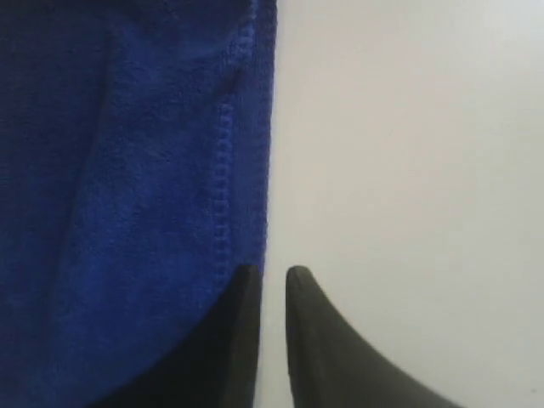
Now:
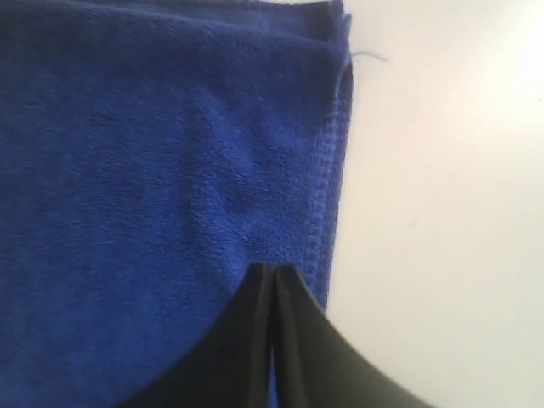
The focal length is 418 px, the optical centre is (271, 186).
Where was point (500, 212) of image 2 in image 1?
[496, 96]
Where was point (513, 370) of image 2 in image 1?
[512, 261]
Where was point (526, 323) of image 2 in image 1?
[525, 212]
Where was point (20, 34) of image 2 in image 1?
out of view
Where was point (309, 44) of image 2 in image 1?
out of view
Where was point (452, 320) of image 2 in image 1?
[445, 216]
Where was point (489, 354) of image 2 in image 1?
[485, 247]
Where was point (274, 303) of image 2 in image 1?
on the gripper
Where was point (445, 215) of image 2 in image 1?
[435, 106]
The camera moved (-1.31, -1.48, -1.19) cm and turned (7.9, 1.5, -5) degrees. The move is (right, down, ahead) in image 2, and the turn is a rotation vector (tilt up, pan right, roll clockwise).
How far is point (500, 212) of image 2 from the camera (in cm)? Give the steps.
Same point in image 1: (496, 96)
Lens distortion: small
Corrected for the turn = (496, 96) rotated by (-7.9, -1.5, 5) degrees = (483, 174)
Parallax in y = 174 - 212 = -38 px
Pixels from centre = 174 - 186 = -12 px
Depth = (focal length * move down - pixels from centre * move ahead) / parallax = (418 * (-1.48) - (-12) * (-1.19)) / (-38) = (-618.64 - 14.28) / (-38) = -632.92 / (-38) = 16.7 cm
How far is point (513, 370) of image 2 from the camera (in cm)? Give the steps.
Same point in image 1: (512, 261)
Lens distortion: small
Corrected for the turn = (512, 261) rotated by (-7.9, -1.5, 5) degrees = (496, 342)
Parallax in y = 342 - 370 = -28 px
Pixels from centre = 342 - 186 = 156 px
Depth = (focal length * move down - pixels from centre * move ahead) / parallax = (418 * (-1.48) - 156 * (-1.19)) / (-28) = (-618.64 - (-185.64)) / (-28) = -433 / (-28) = 15.5 cm
